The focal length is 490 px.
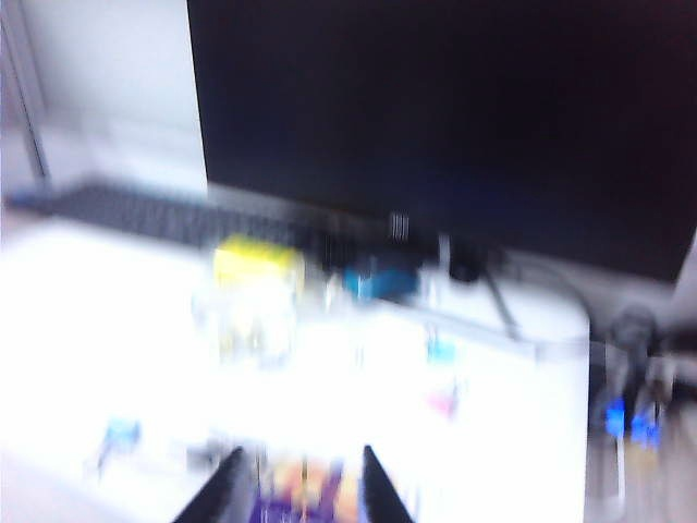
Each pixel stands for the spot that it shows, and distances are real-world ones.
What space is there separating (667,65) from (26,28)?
0.885 meters

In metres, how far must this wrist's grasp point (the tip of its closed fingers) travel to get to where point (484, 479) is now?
0.324

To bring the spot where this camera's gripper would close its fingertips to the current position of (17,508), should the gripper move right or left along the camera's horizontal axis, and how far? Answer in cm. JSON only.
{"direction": "left", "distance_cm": 22.9}

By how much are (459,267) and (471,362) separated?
0.158 meters

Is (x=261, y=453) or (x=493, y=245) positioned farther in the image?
(x=493, y=245)

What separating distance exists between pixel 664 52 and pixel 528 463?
1.101 feet

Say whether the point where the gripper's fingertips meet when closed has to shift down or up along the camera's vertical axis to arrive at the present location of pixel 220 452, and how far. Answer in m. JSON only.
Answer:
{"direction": "down", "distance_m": 0.109}

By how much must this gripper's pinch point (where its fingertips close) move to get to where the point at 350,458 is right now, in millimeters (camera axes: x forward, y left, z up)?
(290, -5, -117)

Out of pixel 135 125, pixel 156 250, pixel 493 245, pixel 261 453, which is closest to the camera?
pixel 261 453

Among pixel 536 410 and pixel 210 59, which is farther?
pixel 210 59

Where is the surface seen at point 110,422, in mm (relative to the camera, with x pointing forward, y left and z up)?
(402, 197, -131)

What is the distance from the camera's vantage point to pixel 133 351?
0.485 meters

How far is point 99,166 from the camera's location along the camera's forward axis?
0.852 metres

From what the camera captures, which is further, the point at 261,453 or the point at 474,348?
the point at 474,348

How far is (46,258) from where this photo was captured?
62.8 cm

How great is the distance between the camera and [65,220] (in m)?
0.708

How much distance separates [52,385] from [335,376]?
0.825ft

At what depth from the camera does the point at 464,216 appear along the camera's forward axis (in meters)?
0.519

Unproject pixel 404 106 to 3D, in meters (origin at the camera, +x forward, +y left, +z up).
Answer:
(0.489, -0.049, 0.152)

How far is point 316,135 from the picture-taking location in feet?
1.799

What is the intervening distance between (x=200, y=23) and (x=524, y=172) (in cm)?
38.0

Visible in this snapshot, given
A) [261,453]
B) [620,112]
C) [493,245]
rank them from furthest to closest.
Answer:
[493,245] → [620,112] → [261,453]

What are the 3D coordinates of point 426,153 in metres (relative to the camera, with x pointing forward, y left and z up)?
(0.503, -0.073, 0.109)

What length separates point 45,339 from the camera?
0.495m

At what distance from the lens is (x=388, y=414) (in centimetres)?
42.6

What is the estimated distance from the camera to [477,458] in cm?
39.1

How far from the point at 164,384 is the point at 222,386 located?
52mm
